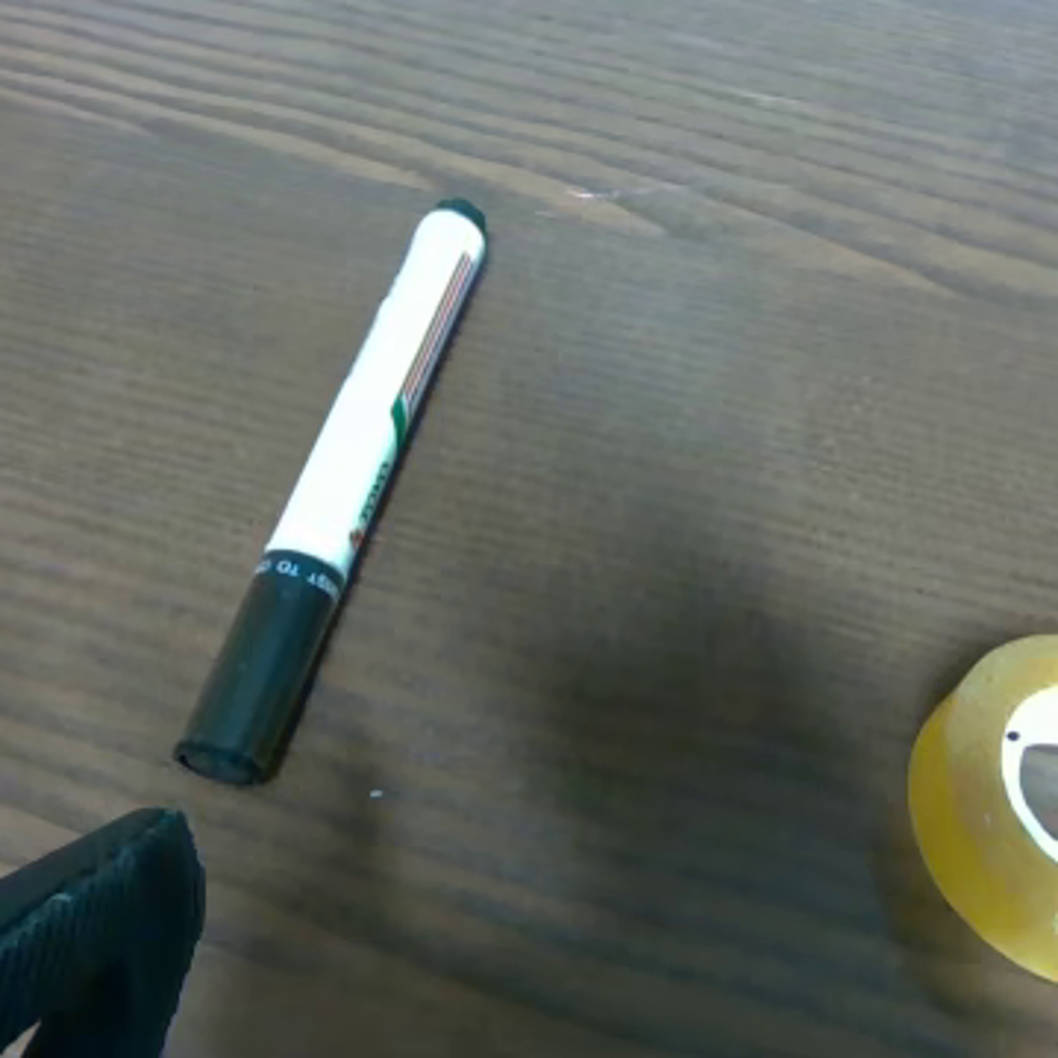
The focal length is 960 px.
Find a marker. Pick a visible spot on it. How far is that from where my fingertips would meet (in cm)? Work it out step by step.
Where the fingertips would meet: pixel (625, 868), depth ≈ 9.5 cm
Marker: pixel (248, 709), depth ≈ 15.8 cm
Ahead = object depth − fingertip depth = 15.8 − 9.5 = 6.3 cm
Right of the fingertips ≈ -6.3 cm
Down from the fingertips ≈ -0.4 cm
Total distance = √(ahead² + right² + down²) = √(6.3² + (-6.3)² + (-0.4)²) = 8.9 cm
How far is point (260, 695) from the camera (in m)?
0.16
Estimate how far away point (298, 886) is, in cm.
15.3
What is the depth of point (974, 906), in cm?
15.3
